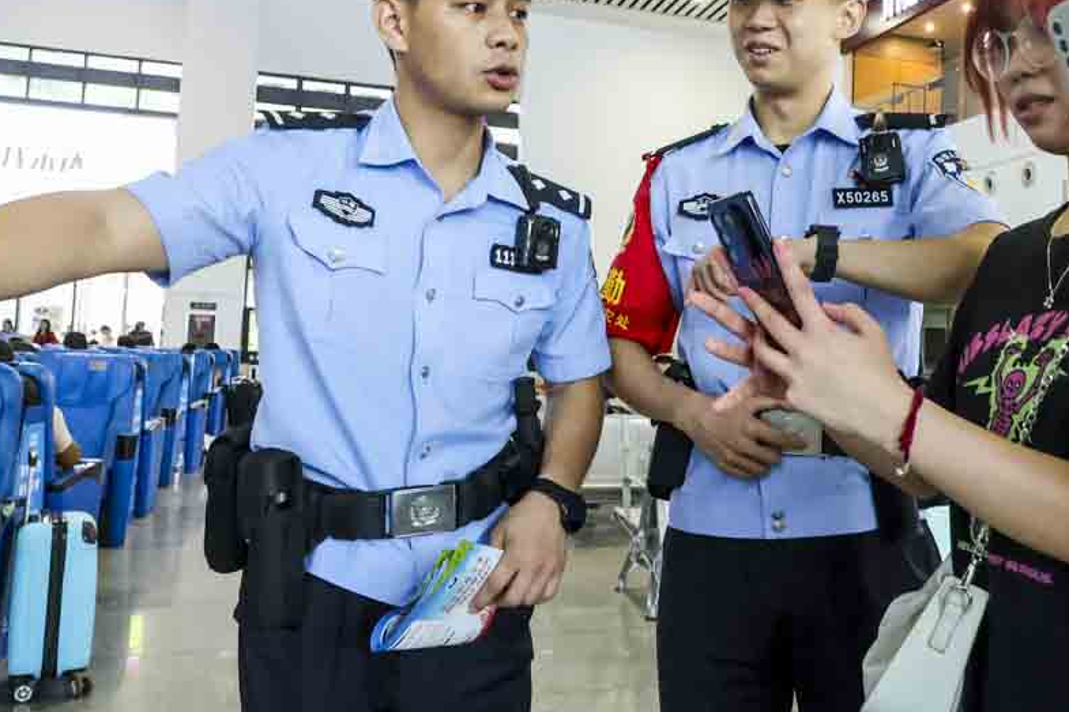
I'm trying to tell which is farther from the camera, the blue suitcase at (49,606) or the spot at (387,492). blue suitcase at (49,606)
how far is the black pouch on belt at (274,538) from the spot at (387,492) in real life
Use meters. Just the number. 0.13
Need depth of the black pouch on belt at (274,538) from the camera. Use meters. Just the number. 1.37
Looking at this photo, what's the depth of the spot at (439,392) (meters)? Just the number. 1.45
